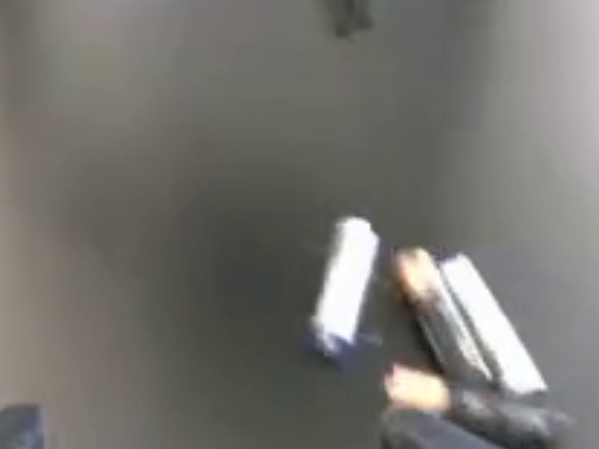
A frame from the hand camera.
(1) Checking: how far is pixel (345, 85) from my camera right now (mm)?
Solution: about 343 mm
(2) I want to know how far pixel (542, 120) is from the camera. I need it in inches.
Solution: about 13.5 in
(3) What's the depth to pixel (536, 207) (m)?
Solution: about 0.310 m
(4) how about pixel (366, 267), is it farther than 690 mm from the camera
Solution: no
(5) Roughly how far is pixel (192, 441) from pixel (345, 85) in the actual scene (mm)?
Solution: about 158 mm
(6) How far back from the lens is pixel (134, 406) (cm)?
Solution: about 23.7 cm
